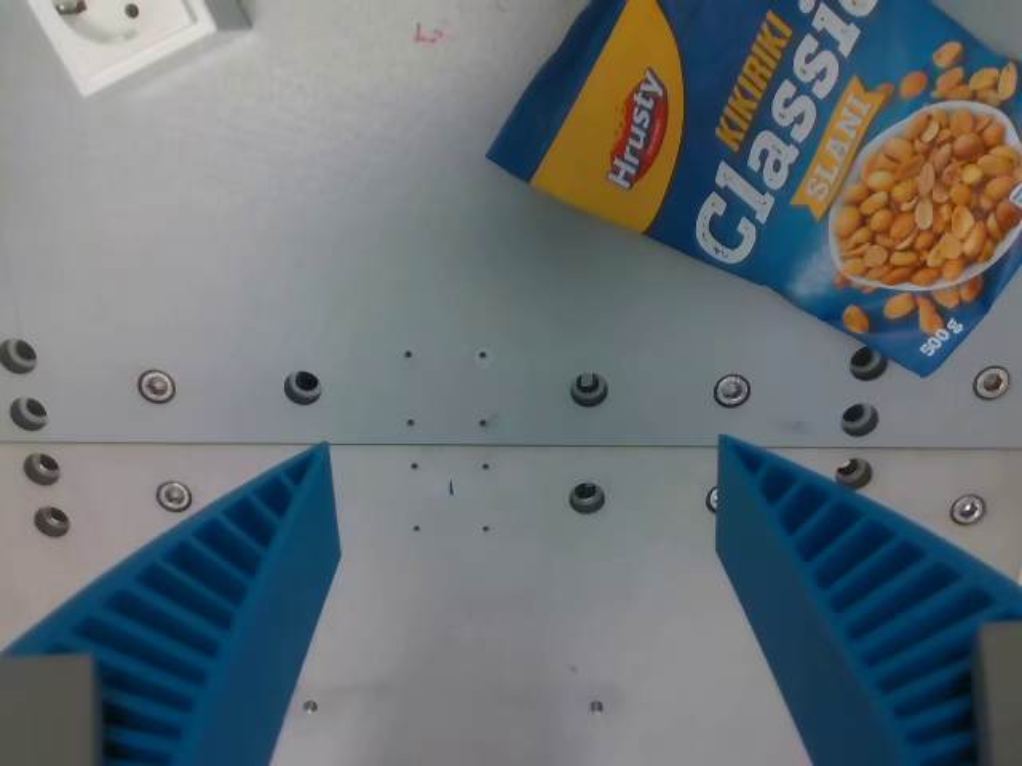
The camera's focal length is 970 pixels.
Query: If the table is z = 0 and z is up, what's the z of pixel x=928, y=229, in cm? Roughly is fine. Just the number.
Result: 3
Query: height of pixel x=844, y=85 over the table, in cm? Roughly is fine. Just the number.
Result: 4
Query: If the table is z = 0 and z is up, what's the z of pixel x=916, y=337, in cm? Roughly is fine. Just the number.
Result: 2
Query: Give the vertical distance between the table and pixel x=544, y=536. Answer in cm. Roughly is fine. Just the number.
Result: 0
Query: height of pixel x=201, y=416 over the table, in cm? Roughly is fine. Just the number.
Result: 0
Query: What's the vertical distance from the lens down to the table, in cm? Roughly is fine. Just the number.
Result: 44
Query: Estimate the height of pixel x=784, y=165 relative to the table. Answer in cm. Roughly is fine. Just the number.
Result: 3
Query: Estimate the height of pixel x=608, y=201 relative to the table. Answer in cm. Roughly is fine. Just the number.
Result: 3
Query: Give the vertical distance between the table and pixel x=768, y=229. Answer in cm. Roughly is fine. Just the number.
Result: 3
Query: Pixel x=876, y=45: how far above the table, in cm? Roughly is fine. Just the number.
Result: 4
